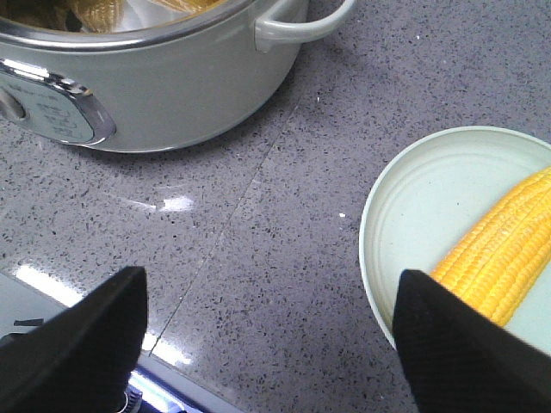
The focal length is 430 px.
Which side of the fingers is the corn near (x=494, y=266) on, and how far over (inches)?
Right: 5.5 in.
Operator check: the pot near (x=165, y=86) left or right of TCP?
Left.
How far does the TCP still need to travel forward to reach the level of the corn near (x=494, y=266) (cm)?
13.3 cm.
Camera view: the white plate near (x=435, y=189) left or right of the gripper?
Right.
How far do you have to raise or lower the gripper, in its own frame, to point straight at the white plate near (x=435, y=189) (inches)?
Down: 1.7 in.
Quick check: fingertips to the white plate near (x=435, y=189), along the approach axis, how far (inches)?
7.9 in.
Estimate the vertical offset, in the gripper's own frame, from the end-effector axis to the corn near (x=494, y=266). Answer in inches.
Down: 2.7 in.
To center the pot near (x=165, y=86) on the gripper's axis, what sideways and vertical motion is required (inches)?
Left: 2.2 in, up: 1.7 in.
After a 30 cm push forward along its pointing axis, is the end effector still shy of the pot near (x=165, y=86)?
No.
